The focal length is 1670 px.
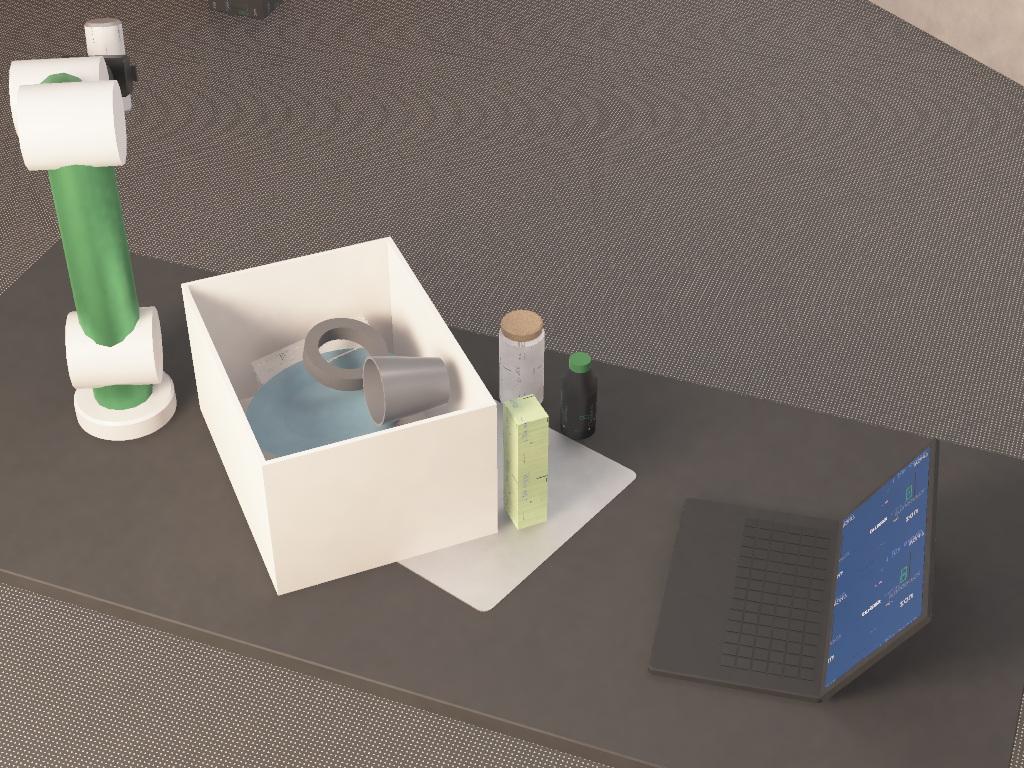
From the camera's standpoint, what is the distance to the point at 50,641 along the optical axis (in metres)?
3.013

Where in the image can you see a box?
[525,461]

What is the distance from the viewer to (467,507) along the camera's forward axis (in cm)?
214.8

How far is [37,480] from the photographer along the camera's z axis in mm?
2281

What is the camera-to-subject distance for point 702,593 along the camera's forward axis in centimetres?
209.9

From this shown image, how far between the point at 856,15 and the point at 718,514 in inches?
121.73

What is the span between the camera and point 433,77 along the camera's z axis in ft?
15.224

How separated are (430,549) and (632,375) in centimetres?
46.6

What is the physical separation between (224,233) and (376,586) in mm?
2079

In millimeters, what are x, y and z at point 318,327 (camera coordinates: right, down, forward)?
(-261, -76, 2247)

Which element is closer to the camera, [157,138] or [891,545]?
[891,545]

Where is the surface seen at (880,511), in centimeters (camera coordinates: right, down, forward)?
(46.5, 16.1, 210.3)

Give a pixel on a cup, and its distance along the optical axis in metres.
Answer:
(403, 386), 2.097 metres

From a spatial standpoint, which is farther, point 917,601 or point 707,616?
point 707,616

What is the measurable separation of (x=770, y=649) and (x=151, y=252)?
7.752ft

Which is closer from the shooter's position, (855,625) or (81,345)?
(855,625)

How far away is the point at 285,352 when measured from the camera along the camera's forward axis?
234.4 centimetres

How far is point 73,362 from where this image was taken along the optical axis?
227.1 centimetres

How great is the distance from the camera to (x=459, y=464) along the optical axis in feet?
6.879
